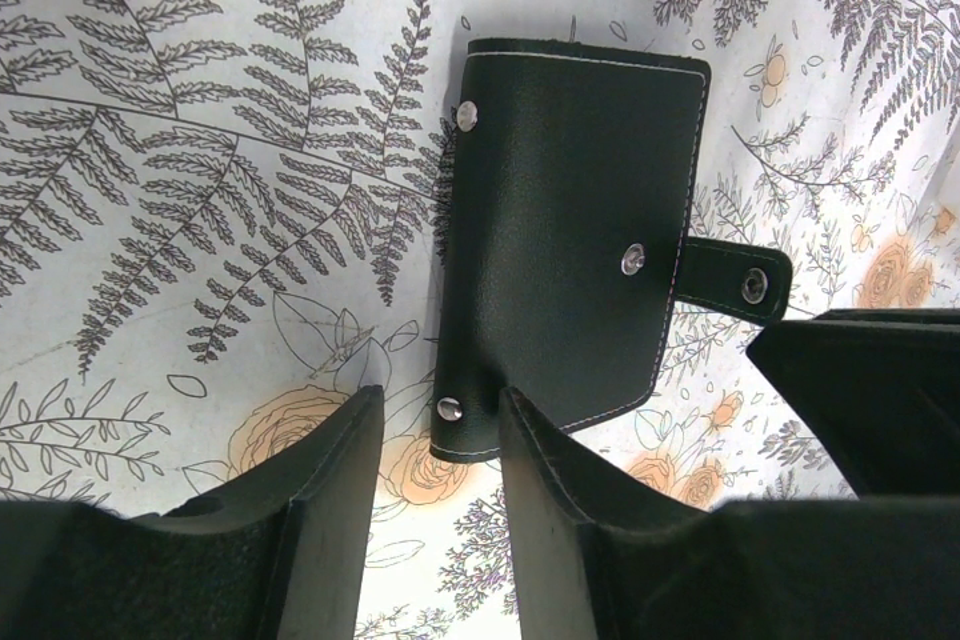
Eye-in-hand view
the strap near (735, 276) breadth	2.0 centimeters
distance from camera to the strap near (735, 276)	15.8 centimeters
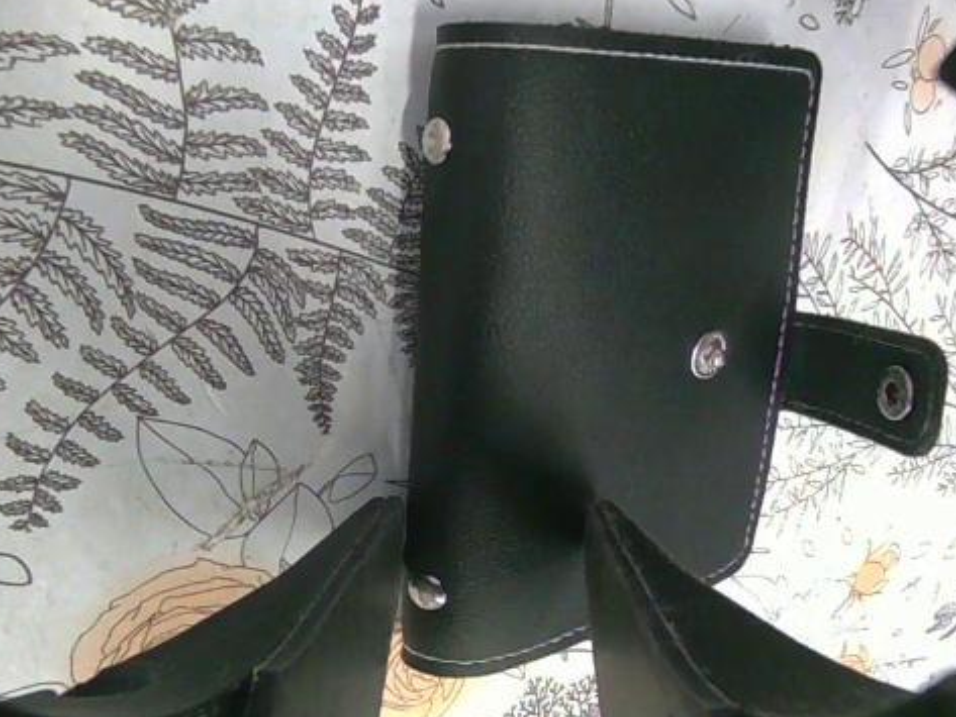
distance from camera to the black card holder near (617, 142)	13.3 centimeters
